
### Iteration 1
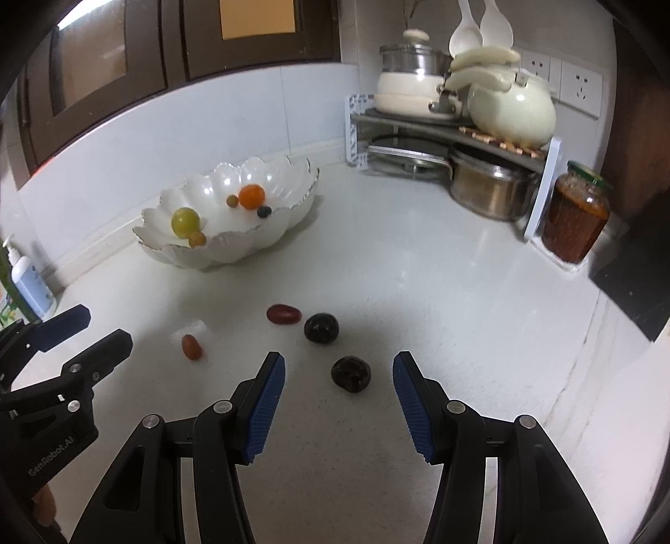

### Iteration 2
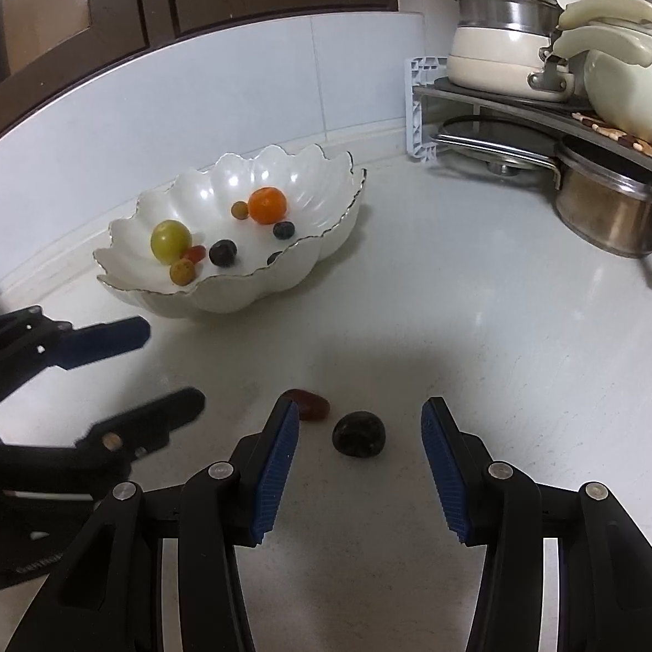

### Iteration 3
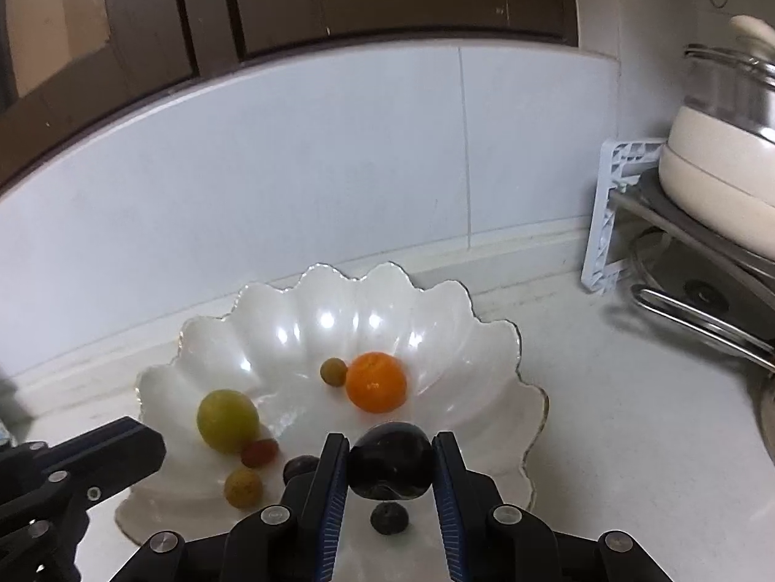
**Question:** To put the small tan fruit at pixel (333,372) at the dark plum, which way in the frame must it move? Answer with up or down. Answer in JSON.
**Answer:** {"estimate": "down"}

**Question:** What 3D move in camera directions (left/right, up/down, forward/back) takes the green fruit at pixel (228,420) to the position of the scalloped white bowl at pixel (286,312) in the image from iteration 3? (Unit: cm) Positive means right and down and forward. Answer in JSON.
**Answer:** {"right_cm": 2.4, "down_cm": -7.9, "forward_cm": 7.4}

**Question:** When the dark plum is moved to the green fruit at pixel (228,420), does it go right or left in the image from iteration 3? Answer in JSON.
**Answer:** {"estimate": "left"}

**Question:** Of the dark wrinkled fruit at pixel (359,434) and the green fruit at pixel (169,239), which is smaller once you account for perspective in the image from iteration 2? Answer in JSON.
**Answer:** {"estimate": "dark wrinkled fruit"}

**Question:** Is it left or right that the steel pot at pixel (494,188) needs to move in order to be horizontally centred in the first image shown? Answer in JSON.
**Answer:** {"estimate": "left"}

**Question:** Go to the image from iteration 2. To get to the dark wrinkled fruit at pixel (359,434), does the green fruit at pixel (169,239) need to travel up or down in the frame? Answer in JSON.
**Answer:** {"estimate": "down"}

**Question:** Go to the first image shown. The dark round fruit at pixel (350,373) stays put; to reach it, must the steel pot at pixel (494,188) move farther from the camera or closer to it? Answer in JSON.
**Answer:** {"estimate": "closer"}

